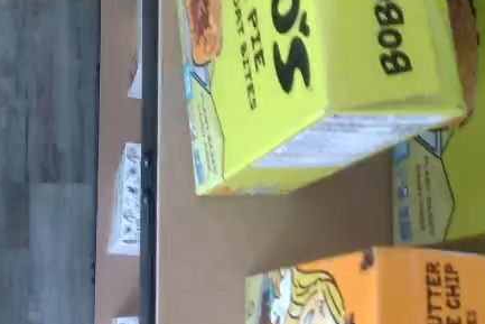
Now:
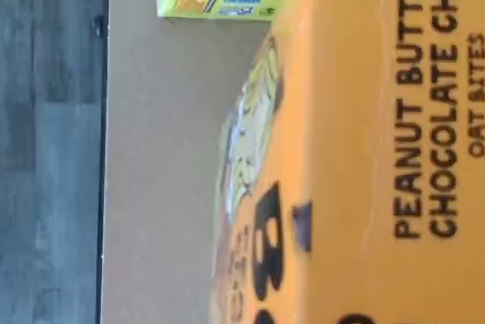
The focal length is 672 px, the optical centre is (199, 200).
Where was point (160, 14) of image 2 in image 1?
[198, 194]
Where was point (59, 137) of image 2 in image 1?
[52, 215]
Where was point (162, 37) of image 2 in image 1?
[200, 210]
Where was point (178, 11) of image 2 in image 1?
[213, 193]
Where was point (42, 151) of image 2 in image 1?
[35, 229]
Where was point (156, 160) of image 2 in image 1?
[197, 306]
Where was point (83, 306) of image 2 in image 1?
out of view
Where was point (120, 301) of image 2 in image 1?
out of view
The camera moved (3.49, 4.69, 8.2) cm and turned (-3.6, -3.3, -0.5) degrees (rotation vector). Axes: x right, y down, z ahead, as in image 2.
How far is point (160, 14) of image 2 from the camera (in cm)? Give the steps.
Same point in image 1: (198, 194)
Lens distortion: small
Corrected for the turn = (198, 194) rotated by (3.6, 3.3, 0.5) degrees = (237, 152)
Parallax in y = 152 − 14 = 138 px
Pixels from centre = 152 − 200 = -48 px
Depth = (focal length × move down − pixels from centre × move ahead) ÷ parallax = (672 × 4.69 − (-48) × 8.2) ÷ 138 = (3151.68 − (-393.6)) ÷ 138 = 3545.28 ÷ 138 = 25.7 cm
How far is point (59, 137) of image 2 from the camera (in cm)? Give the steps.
Same point in image 1: (52, 215)
Lens distortion: small
Corrected for the turn = (52, 215) rotated by (3.6, 3.3, 0.5) degrees = (92, 172)
Parallax in y = 172 − 137 = 35 px
Pixels from centre = 172 − 200 = -28 px
Depth = (focal length × move down − pixels from centre × move ahead) ÷ parallax = (672 × 4.69 − (-28) × 8.2) ÷ 35 = (3151.68 − (-229.6)) ÷ 35 = 3381.28 ÷ 35 = 96.6 cm
